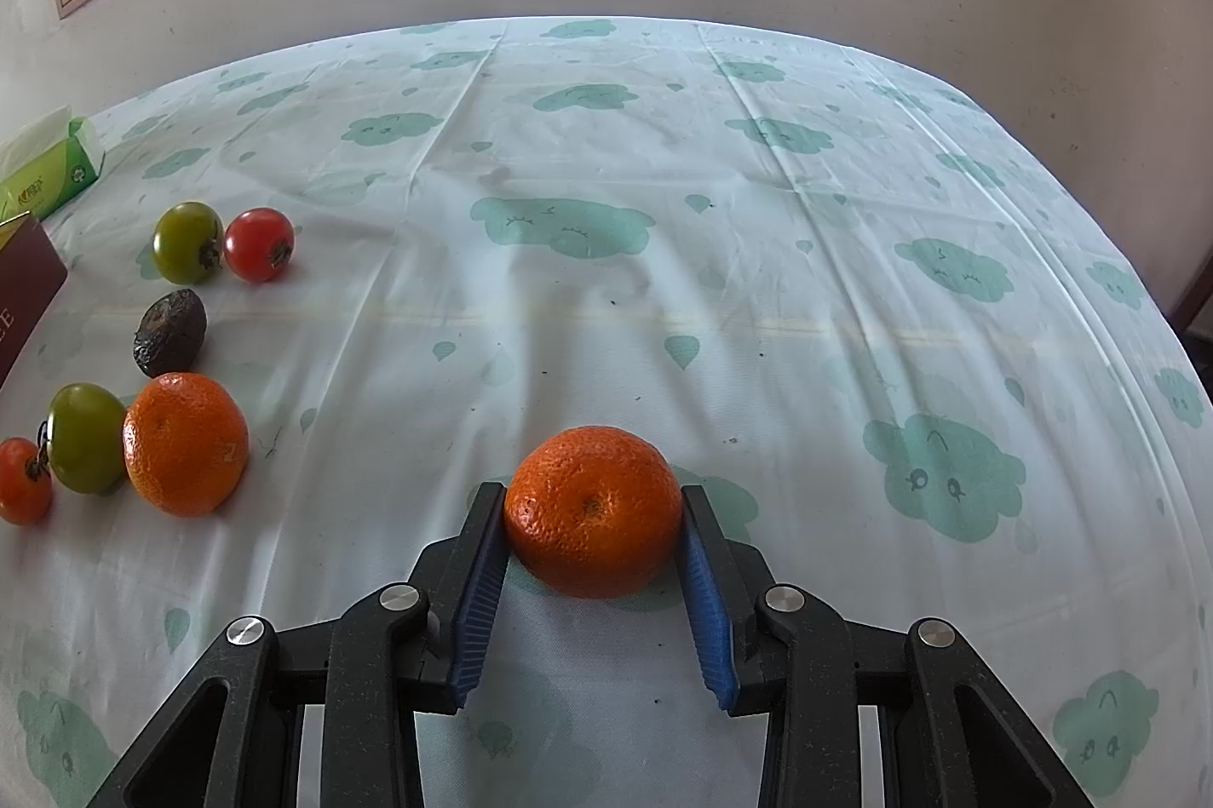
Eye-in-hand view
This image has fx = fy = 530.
1. What's the minimum gripper opening that fits around the orange seen at [593, 502]? Tell me briefly.
Roughly 3.7 cm.
2. Estimate depth: the orange seen at [593, 502]. Answer in a sentence.
I'd estimate 10.1 cm.
